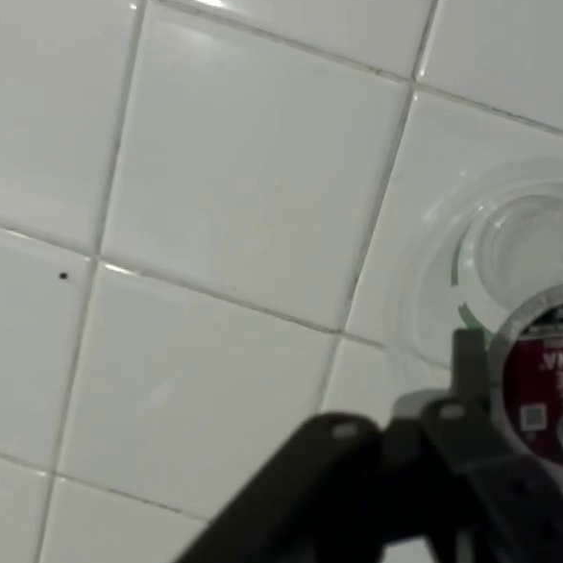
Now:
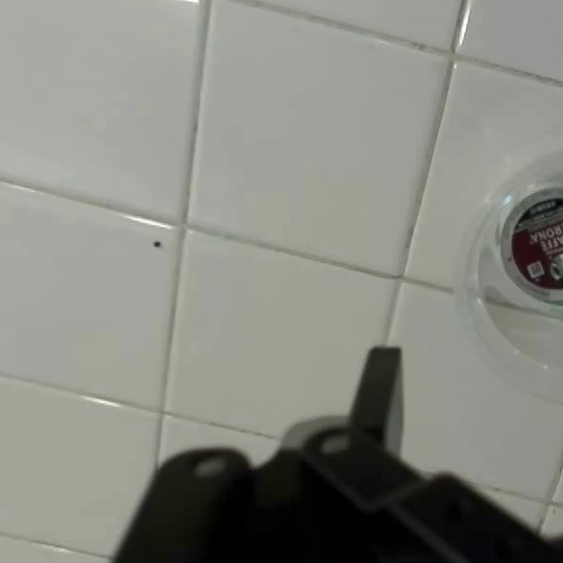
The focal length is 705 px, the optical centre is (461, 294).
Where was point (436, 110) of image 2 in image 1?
[392, 144]
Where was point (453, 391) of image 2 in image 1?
hidden
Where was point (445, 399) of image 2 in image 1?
hidden
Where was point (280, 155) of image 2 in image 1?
[211, 183]
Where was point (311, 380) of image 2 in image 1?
[230, 447]
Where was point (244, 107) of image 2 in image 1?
[175, 126]
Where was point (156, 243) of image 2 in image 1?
[62, 275]
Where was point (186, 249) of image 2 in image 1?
[97, 283]
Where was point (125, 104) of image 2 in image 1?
[40, 114]
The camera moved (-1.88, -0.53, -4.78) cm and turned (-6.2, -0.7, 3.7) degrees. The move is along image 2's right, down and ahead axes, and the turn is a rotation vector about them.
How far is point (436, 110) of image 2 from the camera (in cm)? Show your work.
Same point in image 1: (392, 144)
Lens distortion: small
Without the rotation = (392, 144) rotated by (6.2, 0.7, -3.7) degrees = (386, 67)
Disparity in x = 386 - 436 = -50 px
Pixels from centre = 386 - 461 = -75 px
Depth = (focal length * move right - pixels from centre * move ahead) / disparity = (705 * (-1.88) - (-75) * (-4.78)) / (-50) = (-1325.4 - 358.5) / (-50) = -1683.9 / (-50) = 33.7 cm
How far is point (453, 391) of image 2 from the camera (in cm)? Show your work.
Same point in image 1: hidden, so can't triangulate
Estimated depth ≈ 38.7 cm
